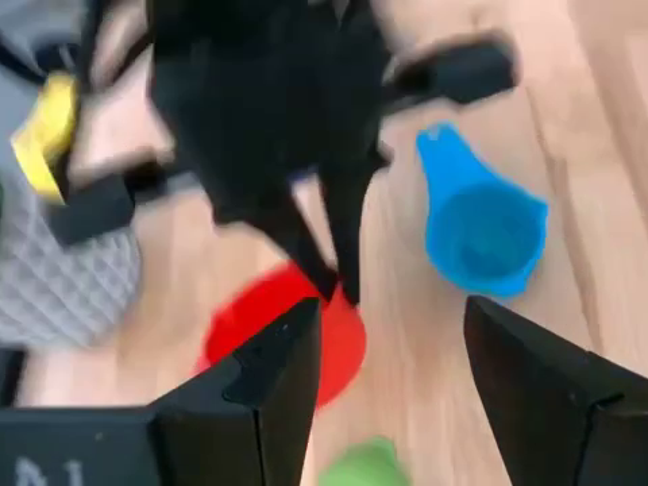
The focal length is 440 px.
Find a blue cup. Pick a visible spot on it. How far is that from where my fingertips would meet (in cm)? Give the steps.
Where the fingertips would meet: pixel (395, 323), depth: about 11.0 cm
Blue cup: pixel (488, 216), depth: about 29.6 cm
Forward = object depth - fingertip depth = 29.6 - 11.0 = 18.6 cm
Right of the fingertips: about 8.0 cm
Down from the fingertips: about -4.0 cm
Distance = sqrt(forward^2 + right^2 + down^2) = sqrt(18.6^2 + 8.0^2 + (-4.0)^2) = 20.6 cm
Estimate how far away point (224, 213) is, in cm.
16.3
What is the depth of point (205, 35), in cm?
11.7
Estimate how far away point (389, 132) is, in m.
0.367
